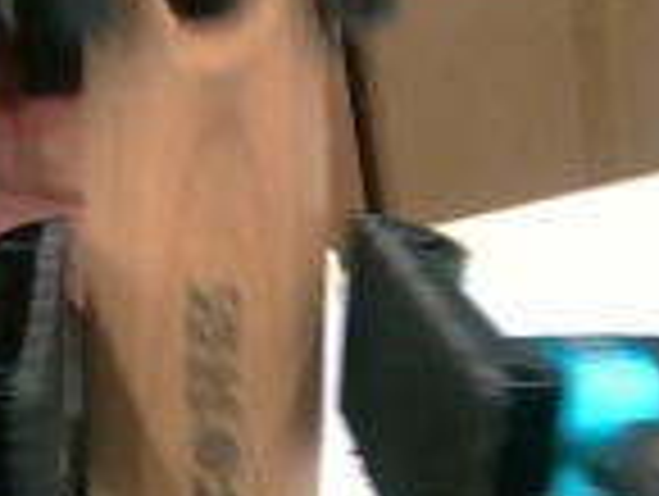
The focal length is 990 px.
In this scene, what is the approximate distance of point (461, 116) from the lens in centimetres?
200.1

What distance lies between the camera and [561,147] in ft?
6.819

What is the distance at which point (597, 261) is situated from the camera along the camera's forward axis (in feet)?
1.786

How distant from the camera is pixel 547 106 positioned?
6.685 feet

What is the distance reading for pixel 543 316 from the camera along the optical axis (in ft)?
1.636

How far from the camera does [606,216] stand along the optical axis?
0.594 metres

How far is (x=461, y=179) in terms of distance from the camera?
205.9cm

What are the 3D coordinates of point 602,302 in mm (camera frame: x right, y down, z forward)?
(123, 26, 503)

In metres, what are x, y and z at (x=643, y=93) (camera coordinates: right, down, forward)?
(0.582, -0.297, 2.082)

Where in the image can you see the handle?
(202, 284)

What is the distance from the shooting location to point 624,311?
1.612 ft
